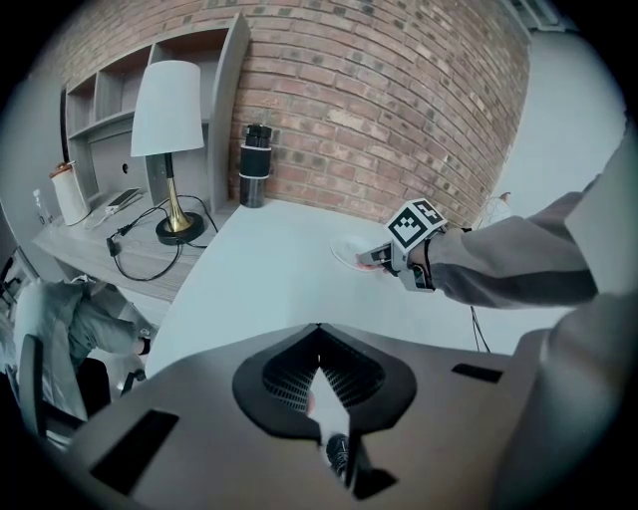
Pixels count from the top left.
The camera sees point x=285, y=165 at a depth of 49 centimeters.
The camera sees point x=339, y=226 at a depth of 52 centimeters.
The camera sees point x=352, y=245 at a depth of 44 centimeters.
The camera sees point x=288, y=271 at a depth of 31 centimeters.
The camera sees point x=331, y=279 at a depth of 32 centimeters.
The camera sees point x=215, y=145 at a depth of 32 centimeters.
